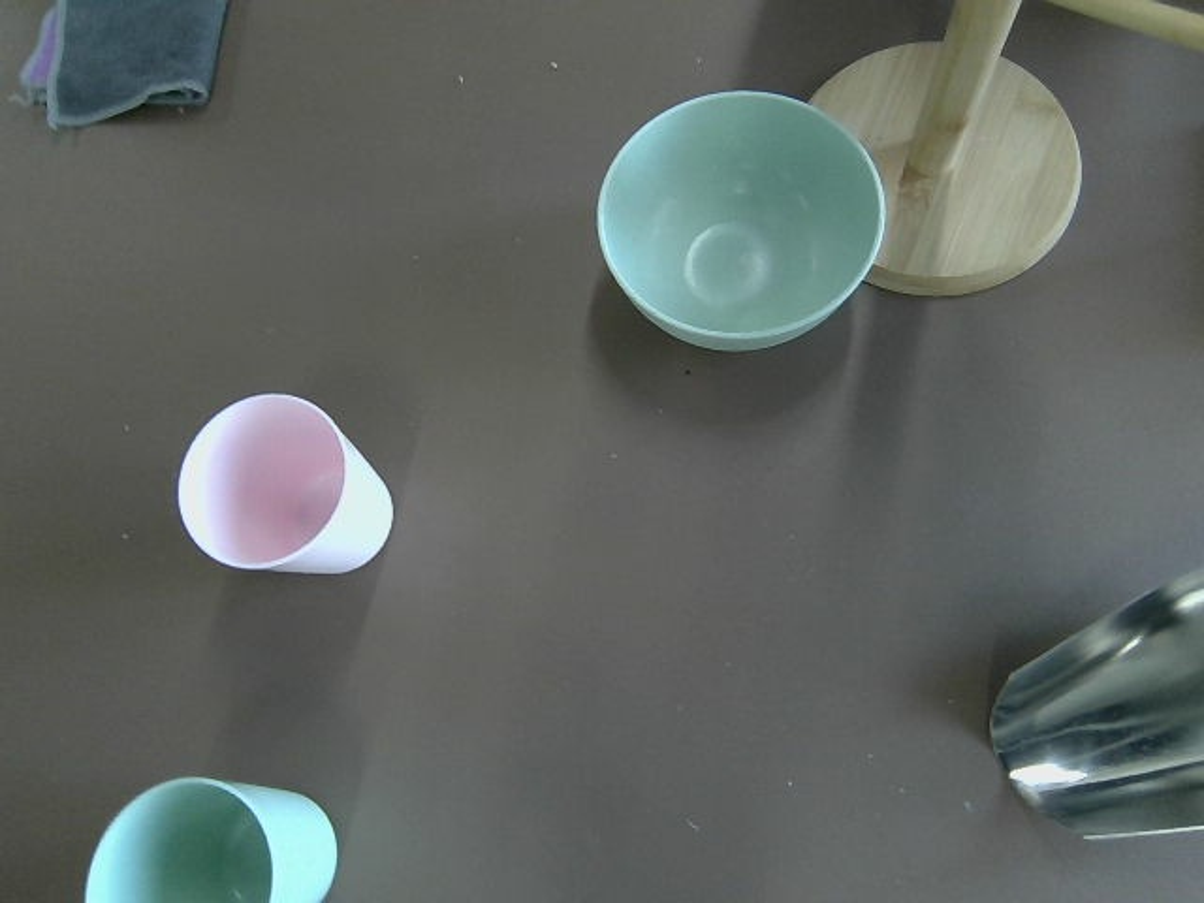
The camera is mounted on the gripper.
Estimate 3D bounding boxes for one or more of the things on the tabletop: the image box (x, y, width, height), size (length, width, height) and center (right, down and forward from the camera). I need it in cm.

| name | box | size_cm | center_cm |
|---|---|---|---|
| pink cup | [179, 393, 214, 181] | [7.6, 7.5, 8.2] | [-14.1, 2.3, 41.3] |
| mint green bowl | [598, 90, 286, 260] | [13.0, 12.8, 5.6] | [6.8, -10.8, 44.0] |

